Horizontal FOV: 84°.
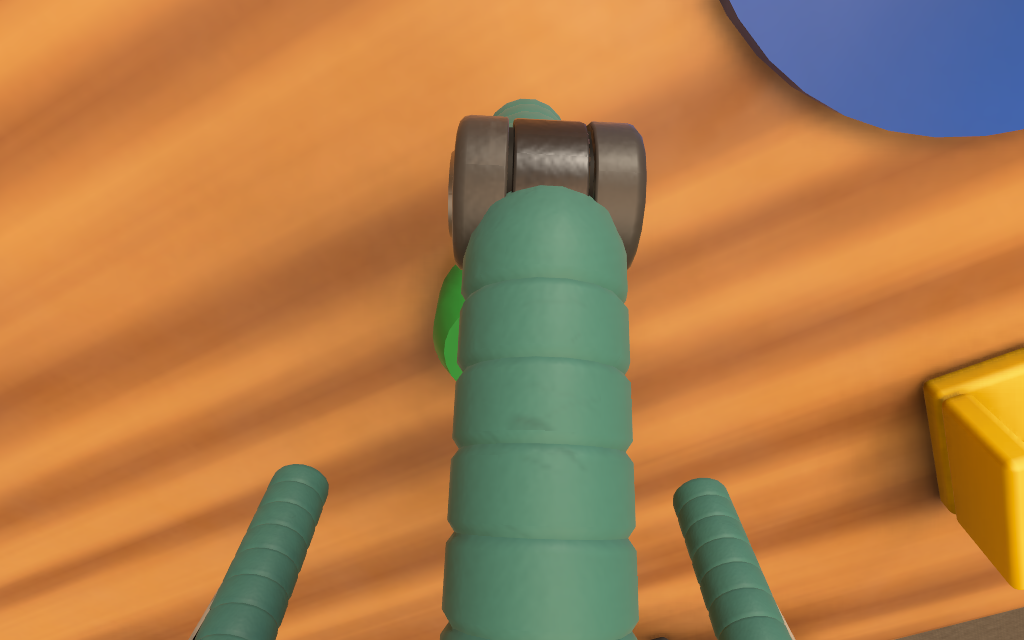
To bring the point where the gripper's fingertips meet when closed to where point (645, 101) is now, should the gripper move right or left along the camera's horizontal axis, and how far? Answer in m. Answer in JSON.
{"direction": "right", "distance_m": 0.036}

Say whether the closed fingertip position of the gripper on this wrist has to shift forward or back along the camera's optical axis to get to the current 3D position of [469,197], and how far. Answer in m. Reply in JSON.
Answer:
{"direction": "back", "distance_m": 0.084}

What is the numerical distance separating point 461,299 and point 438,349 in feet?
0.061

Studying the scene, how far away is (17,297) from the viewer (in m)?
0.179

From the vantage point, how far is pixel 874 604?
274mm

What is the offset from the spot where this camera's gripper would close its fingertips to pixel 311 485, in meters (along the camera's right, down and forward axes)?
(-0.047, 0.022, 0.006)

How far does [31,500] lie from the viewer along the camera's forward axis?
0.227m

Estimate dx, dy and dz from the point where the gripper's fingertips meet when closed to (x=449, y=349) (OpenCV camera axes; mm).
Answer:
(-17, -9, 30)

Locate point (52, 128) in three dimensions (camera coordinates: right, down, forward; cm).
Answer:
(-12.2, -5.1, 15.2)

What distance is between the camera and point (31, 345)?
18.8cm

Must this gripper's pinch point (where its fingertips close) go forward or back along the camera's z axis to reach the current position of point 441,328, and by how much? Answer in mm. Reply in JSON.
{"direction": "forward", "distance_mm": 31}

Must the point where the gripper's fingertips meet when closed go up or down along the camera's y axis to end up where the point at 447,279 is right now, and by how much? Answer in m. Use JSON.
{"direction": "up", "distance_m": 0.030}

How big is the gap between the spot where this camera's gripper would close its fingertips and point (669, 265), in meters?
0.076

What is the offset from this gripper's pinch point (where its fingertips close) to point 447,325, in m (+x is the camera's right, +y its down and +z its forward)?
(-0.017, -0.016, 0.028)

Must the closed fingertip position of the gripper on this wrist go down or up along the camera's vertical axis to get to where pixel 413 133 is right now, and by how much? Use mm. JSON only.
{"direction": "up", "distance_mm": 68}

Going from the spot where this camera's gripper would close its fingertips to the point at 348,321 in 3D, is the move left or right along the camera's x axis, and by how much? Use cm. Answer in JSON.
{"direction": "left", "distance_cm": 5.2}

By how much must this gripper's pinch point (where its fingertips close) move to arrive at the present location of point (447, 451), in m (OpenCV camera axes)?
(-0.024, 0.032, 0.086)

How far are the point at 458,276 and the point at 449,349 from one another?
2.1cm

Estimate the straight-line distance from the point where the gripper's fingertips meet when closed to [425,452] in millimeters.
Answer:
98
